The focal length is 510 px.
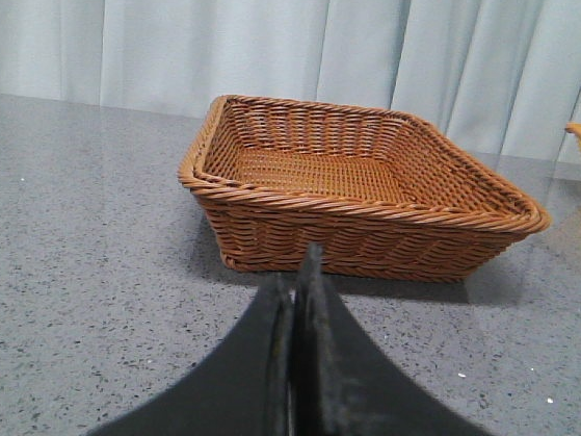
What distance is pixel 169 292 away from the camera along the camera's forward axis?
12.25 inches

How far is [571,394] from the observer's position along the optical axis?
0.27 m

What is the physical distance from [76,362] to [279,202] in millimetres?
130

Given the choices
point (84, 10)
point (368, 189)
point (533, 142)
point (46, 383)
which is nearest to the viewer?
point (46, 383)

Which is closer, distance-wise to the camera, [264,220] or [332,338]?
[332,338]

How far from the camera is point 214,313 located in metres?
0.30

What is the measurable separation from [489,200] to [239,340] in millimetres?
336

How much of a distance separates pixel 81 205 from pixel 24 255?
9.0 centimetres

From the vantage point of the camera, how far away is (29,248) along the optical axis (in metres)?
0.34

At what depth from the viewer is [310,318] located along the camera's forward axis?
3.97 inches

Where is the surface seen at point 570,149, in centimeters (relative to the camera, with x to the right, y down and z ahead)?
(44.5, -10.9, 80.5)

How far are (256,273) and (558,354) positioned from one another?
0.19m

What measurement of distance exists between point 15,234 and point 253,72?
472 millimetres

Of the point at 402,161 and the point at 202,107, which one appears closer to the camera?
the point at 402,161

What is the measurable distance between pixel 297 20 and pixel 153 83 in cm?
23.1

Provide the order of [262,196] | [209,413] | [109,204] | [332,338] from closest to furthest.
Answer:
[209,413] → [332,338] → [262,196] → [109,204]

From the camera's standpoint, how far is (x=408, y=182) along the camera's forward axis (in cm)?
51.6

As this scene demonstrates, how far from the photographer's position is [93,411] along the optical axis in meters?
0.22

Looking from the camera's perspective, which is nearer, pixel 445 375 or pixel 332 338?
pixel 332 338

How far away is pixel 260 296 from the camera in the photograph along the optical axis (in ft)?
0.37

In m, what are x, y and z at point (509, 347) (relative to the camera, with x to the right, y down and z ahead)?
(0.128, 0.075, 0.301)

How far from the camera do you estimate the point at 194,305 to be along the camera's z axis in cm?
30.1

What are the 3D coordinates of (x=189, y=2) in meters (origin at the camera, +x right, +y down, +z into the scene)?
(-0.141, -0.301, 0.707)
